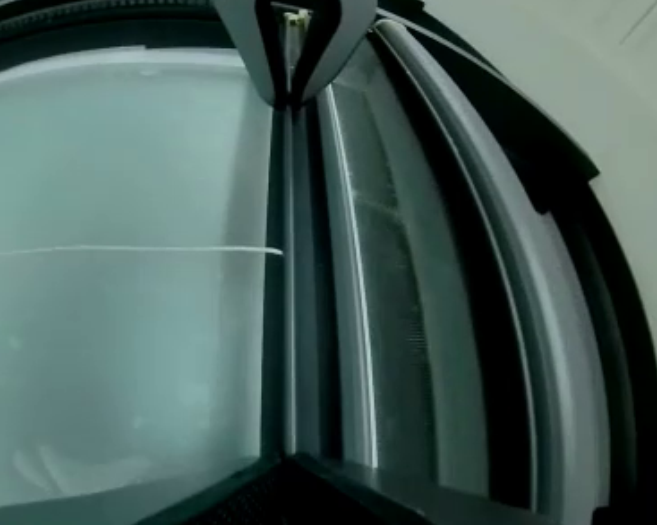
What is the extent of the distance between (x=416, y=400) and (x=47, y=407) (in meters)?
0.258

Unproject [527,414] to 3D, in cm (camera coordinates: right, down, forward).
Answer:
(10.3, 7.0, 10.9)

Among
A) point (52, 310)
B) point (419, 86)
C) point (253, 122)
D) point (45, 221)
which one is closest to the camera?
point (52, 310)

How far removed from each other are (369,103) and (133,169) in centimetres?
32.3

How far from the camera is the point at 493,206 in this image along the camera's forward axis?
0.549ft

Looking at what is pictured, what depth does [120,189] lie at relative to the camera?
190mm

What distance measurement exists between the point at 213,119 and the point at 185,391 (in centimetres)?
27.6

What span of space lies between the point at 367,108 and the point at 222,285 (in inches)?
13.61

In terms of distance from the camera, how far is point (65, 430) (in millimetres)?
93

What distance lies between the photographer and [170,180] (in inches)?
8.33

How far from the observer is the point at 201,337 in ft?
0.504

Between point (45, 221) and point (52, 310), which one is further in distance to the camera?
point (45, 221)

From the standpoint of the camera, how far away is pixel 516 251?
0.148 metres

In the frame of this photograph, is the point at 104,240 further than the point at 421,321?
No

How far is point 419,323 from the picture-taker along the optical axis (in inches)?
8.86

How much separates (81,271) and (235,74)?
0.332 meters

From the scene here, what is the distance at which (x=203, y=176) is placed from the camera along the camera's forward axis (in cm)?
22.5

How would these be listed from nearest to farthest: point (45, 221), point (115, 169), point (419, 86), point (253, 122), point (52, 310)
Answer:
point (52, 310) → point (45, 221) → point (115, 169) → point (419, 86) → point (253, 122)

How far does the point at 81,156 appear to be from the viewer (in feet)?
0.634

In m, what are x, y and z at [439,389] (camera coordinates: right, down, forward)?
(0.088, 0.093, 0.188)

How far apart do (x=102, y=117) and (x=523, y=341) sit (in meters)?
0.411

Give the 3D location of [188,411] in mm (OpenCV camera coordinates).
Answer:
(-81, 85, 128)

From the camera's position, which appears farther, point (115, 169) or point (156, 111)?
point (156, 111)
